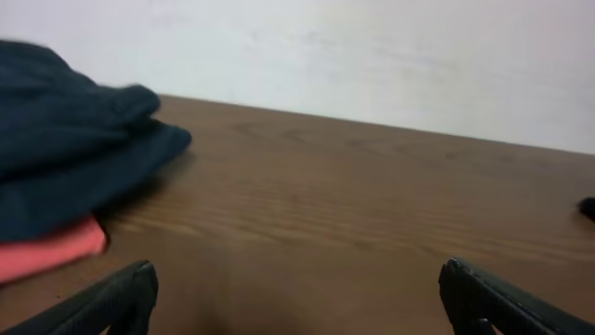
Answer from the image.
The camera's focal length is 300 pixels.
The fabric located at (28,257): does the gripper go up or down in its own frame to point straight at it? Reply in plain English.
In the tool frame, the vertical direction toward the fabric located at (28,257) is down.
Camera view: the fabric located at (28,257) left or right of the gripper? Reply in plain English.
The lateral correction needed for the fabric located at (28,257) is to the left.
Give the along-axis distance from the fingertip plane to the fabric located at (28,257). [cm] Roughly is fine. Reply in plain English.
The forward offset of the fabric located at (28,257) from the gripper's fingertips along the gripper's axis is 11 cm.
